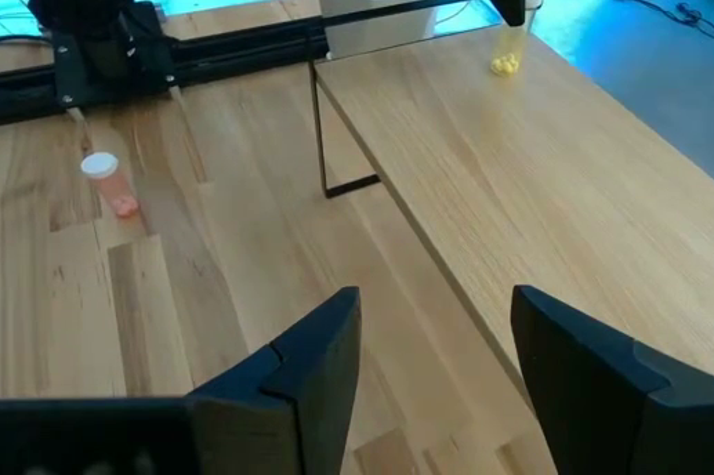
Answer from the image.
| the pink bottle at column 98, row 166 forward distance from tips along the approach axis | 0.28 metres |
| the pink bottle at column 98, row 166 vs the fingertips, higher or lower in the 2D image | Higher |
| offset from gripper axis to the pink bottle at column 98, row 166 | Left by 0.27 metres and down by 0.03 metres |
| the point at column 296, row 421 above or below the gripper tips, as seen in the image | Below |
